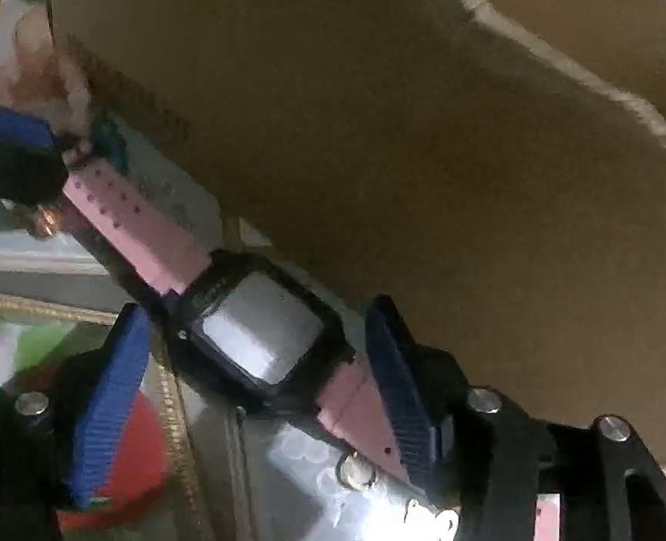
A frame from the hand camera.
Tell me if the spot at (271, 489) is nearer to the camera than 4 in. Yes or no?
No

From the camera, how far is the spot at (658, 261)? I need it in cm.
8.4 cm

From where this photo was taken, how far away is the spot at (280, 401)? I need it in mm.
133 mm

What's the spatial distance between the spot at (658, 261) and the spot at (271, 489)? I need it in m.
0.122 m

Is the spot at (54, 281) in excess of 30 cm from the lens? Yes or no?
No

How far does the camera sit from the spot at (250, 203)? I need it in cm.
16.3 cm

